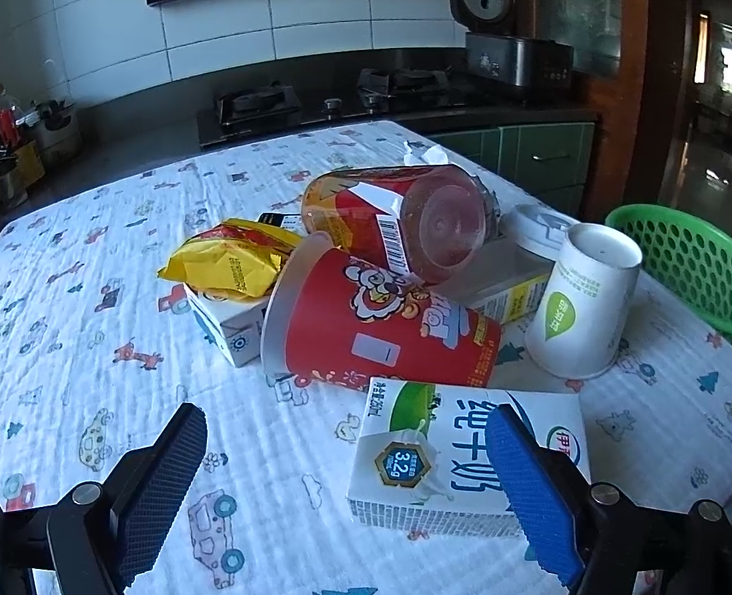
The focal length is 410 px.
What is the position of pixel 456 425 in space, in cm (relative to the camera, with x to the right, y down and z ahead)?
(4.1, 5.7, 17.6)

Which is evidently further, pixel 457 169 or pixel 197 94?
pixel 197 94

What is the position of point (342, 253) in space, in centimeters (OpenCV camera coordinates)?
(-1.3, -2.5, 22.8)

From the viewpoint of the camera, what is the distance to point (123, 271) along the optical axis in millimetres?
374

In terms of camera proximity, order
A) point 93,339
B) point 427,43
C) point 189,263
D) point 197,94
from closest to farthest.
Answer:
1. point 189,263
2. point 93,339
3. point 197,94
4. point 427,43

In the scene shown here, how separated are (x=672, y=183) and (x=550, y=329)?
358.7 cm

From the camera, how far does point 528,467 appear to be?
0.086 metres

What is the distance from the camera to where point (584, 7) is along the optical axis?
93.5 cm

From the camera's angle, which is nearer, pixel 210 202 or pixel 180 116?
pixel 210 202

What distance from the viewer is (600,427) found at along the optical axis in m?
0.212

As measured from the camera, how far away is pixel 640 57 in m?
0.817

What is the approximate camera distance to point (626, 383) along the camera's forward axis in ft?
0.774

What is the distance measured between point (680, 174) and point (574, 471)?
391.9 cm

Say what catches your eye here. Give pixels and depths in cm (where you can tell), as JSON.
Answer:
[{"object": "small box", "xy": [223, 326], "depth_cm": 24.4}, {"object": "bench", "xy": [30, 349], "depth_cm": 28.4}, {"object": "clear bottle", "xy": [397, 221]}, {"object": "red cup", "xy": [382, 323], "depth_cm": 20.2}]

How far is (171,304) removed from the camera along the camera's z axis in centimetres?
32.5

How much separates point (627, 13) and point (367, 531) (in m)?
1.331

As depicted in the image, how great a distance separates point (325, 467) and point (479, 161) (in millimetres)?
918

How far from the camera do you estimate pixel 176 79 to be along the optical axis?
1.018 meters
